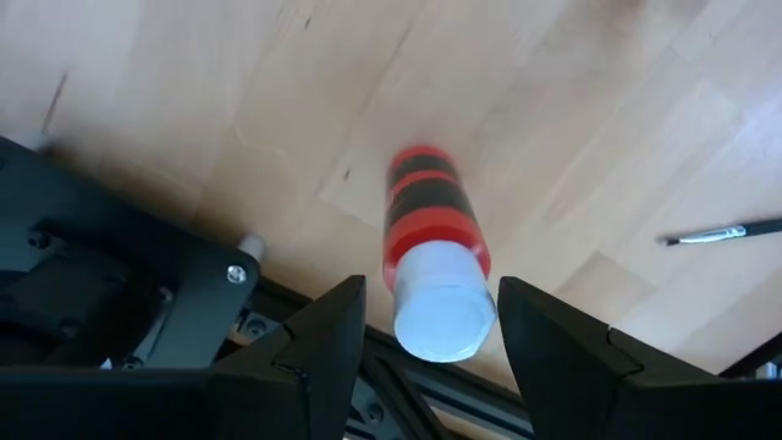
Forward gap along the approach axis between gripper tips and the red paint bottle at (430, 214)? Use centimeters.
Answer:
about 1.7 centimeters
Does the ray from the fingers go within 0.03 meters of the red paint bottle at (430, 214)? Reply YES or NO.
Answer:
YES
